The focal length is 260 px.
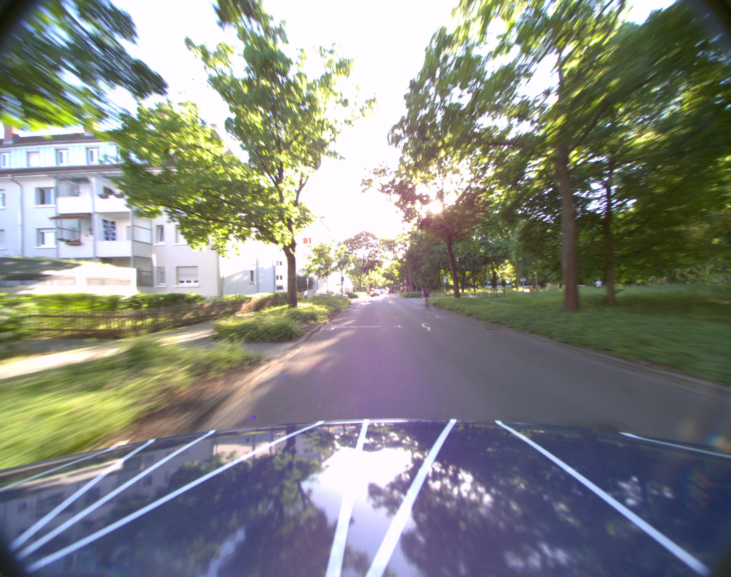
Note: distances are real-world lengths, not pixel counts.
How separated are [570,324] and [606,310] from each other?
731 centimetres

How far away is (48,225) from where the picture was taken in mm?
19256

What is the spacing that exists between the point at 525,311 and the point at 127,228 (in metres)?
26.1

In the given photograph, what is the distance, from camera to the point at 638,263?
15210mm

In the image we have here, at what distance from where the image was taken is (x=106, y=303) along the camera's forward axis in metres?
7.98

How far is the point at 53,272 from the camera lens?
9.17 m

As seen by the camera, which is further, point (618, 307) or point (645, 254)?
point (645, 254)

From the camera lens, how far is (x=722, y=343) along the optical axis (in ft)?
15.8

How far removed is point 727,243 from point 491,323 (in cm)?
1908

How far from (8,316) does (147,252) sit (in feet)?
50.5

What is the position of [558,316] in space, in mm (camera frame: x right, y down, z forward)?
(6458, 852, 8638)

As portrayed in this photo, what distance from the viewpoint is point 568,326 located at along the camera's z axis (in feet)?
24.1

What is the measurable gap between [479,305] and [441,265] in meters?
23.9

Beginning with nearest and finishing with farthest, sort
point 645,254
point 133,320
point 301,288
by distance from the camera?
point 133,320 → point 645,254 → point 301,288

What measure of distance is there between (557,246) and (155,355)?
18121mm

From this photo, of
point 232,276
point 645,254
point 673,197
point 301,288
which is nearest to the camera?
point 673,197

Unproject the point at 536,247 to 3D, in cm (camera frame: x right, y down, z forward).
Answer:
(1030, -265, 1561)

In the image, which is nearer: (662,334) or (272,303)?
(662,334)

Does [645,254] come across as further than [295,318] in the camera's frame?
Yes

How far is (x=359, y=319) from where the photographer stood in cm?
1384

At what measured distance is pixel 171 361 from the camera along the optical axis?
4.72 meters

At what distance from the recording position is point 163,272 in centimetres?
1893

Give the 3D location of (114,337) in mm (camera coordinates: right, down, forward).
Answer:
(-7575, 1392, 7719)
